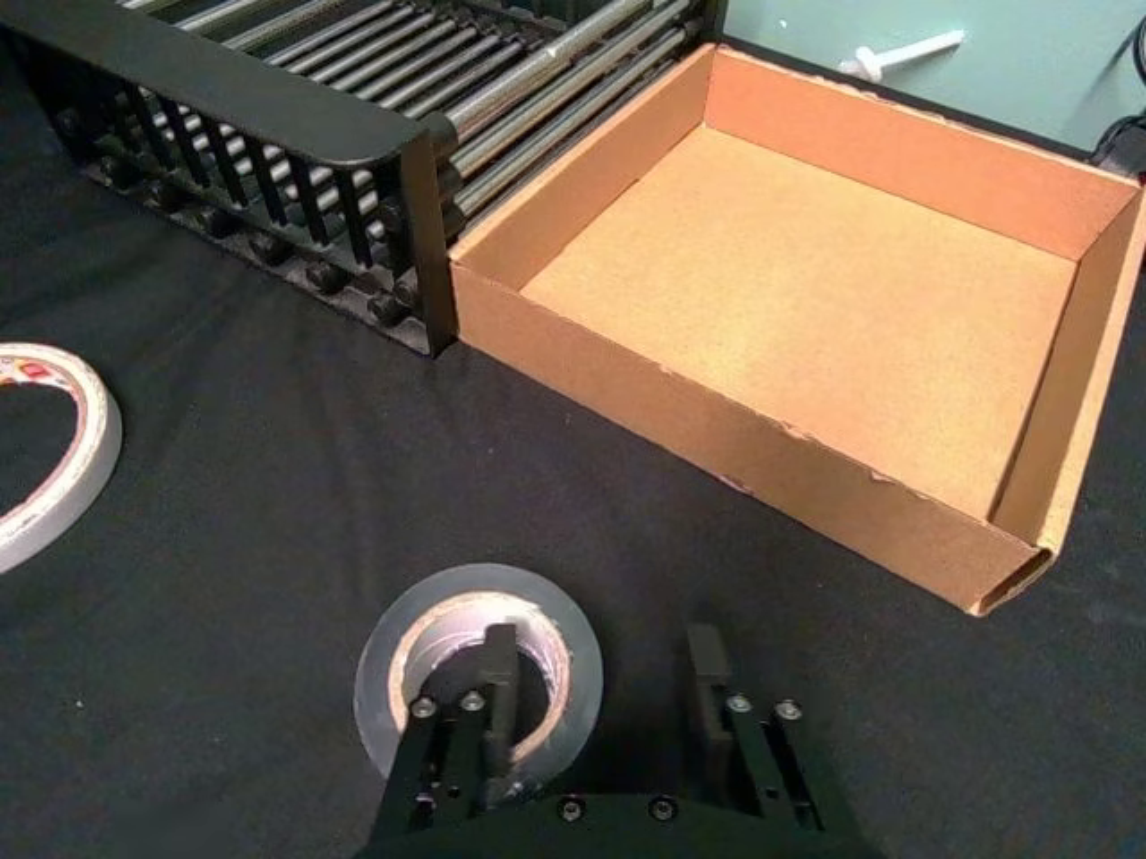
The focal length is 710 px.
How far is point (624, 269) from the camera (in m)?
0.294
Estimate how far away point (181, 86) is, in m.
0.209
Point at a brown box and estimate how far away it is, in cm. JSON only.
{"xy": [853, 299], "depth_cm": 28.7}
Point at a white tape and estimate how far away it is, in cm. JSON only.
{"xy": [68, 491], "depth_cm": 21.3}
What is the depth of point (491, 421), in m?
0.245
